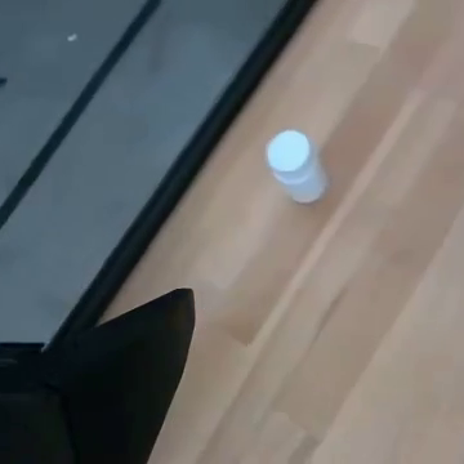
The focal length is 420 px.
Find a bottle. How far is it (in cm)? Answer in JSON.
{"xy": [293, 159], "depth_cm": 33.6}
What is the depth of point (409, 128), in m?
0.39
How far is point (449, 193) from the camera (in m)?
0.37
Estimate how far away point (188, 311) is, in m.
0.11
